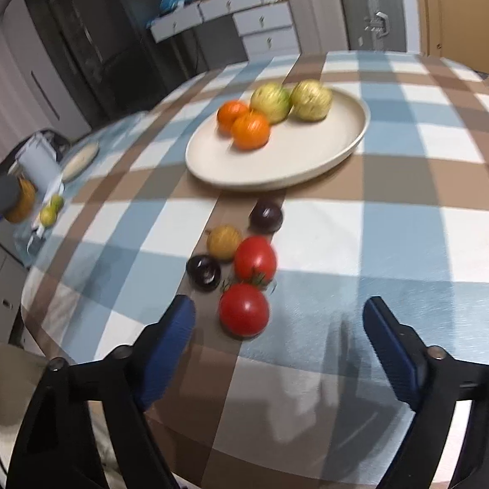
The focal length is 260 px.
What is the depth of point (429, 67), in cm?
36.7
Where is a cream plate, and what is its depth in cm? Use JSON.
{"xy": [302, 150], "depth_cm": 25.9}
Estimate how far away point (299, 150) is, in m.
0.260
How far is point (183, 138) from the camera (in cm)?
36.0
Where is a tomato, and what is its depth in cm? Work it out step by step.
Pixel: (244, 312)
Edge pixels: (244, 283), (244, 337)
Apparent size = 337 - 283 = 54 px
Real size: about 3.3 cm
Depth = focal length * real size / apparent size = 260 * 3.3 / 54 = 15.9 cm
